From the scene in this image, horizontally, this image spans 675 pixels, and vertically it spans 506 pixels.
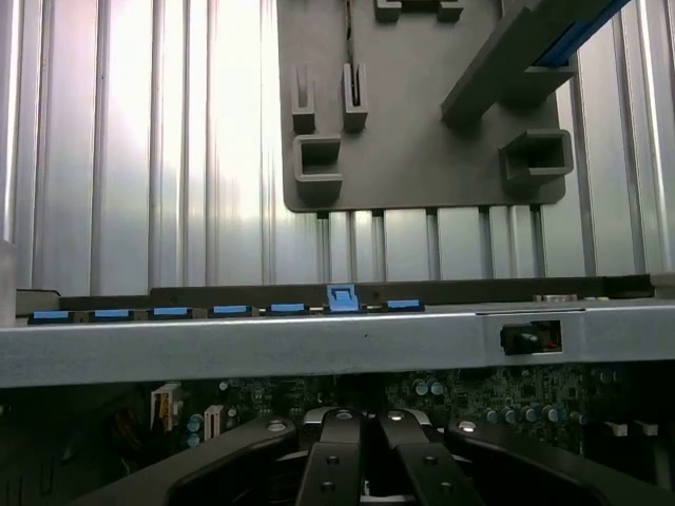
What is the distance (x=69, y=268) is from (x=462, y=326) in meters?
0.281

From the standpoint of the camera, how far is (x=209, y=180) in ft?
1.000

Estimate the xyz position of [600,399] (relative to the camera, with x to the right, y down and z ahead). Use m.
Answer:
(0.180, 0.096, 0.280)

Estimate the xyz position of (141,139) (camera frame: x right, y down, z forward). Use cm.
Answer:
(-14.4, -8.8, 30.6)

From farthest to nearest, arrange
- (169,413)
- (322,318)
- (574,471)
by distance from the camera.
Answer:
(169,413) > (322,318) > (574,471)

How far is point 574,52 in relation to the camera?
27.7 centimetres

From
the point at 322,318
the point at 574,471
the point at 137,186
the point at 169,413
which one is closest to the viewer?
the point at 574,471

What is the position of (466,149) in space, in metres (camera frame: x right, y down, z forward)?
(0.098, -0.082, 0.311)

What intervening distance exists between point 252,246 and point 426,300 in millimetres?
129

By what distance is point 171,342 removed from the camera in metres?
0.123

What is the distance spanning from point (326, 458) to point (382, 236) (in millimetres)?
231

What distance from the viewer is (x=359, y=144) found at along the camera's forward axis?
307 millimetres

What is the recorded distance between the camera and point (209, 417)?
0.254 meters

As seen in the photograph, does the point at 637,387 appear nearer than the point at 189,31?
Yes

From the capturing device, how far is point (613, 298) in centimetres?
28.1

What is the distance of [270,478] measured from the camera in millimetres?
97

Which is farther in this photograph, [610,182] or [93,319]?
[610,182]

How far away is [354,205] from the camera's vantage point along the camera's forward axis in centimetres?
30.4

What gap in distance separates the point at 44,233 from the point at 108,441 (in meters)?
0.170

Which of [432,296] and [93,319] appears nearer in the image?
[93,319]

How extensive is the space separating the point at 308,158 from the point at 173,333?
192 millimetres

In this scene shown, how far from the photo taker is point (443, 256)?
30.6 cm

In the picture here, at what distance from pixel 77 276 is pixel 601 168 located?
1.314 feet
